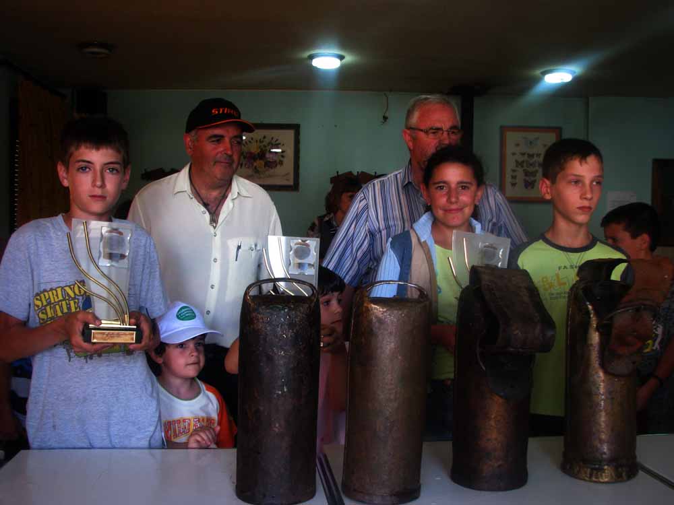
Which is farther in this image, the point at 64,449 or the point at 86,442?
the point at 86,442

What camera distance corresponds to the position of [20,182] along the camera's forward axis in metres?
5.30

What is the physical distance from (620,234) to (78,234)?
2.59 metres

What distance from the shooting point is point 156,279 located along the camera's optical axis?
189 cm

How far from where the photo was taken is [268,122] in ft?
20.5

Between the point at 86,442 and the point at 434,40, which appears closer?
the point at 86,442

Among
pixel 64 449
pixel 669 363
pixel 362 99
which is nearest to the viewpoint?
pixel 64 449

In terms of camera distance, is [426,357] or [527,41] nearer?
[426,357]

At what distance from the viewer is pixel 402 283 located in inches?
46.2

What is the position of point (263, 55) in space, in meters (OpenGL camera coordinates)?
(-0.54, 1.44, -5.02)

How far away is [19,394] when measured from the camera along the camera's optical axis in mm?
2201

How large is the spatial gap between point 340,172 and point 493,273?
5.13 m

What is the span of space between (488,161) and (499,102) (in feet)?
1.86

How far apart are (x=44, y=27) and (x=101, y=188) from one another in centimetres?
323

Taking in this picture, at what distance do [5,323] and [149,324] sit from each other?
0.39m

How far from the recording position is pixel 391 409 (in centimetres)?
118

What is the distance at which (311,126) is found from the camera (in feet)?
20.7

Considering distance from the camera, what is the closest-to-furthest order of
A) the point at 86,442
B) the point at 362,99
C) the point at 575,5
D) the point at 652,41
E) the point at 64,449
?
the point at 64,449
the point at 86,442
the point at 575,5
the point at 652,41
the point at 362,99

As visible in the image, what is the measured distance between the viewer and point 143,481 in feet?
4.23

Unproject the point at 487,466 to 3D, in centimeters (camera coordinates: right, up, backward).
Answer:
(28, -39, -126)

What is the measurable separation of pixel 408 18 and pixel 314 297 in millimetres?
3311

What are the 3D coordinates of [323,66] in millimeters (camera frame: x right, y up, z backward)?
(-105, 1405, -5199)

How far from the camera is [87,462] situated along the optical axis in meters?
1.39
